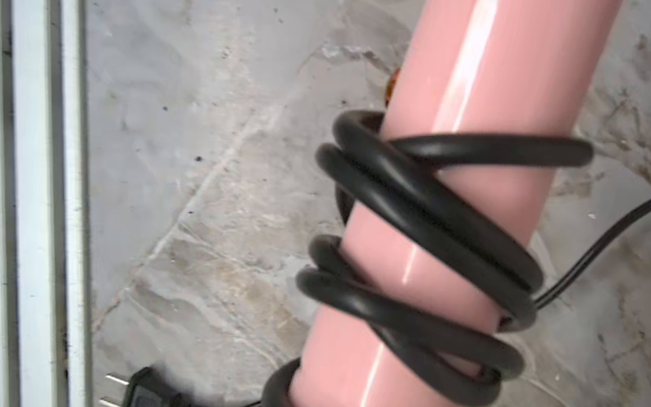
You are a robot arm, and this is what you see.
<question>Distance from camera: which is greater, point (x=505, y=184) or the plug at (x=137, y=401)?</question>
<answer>The plug at (x=137, y=401).</answer>
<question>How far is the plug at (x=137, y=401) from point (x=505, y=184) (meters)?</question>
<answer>0.253 meters.</answer>
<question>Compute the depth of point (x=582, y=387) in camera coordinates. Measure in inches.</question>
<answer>10.0 inches.</answer>
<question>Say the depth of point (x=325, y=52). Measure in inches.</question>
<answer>11.2 inches.</answer>
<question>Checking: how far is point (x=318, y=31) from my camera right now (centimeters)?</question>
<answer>28.7 centimeters.</answer>
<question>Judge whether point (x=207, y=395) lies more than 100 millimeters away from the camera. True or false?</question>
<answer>True.</answer>
